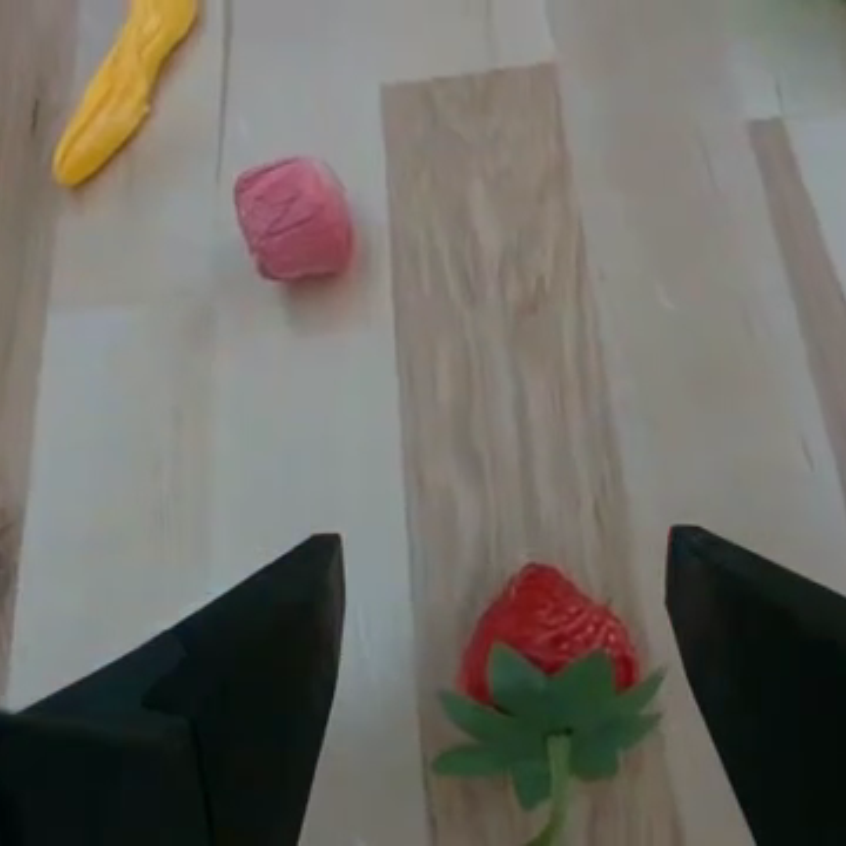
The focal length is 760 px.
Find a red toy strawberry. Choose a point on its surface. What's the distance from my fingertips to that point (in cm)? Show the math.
Where the fingertips would meet: at (500, 564), depth ~ 11.0 cm
Red toy strawberry: at (551, 717), depth ~ 12.9 cm
Forward = object depth - fingertip depth = 12.9 - 11.0 = 1.9 cm
Right of the fingertips ~ 1.0 cm
Down from the fingertips ~ 2.9 cm
Straight-line distance = sqrt(forward**2 + right**2 + down**2) = sqrt(1.9**2 + 1.0**2 + 2.9**2) = 3.6 cm
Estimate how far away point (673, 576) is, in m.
0.104
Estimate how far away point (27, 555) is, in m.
0.176
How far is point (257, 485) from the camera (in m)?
0.175
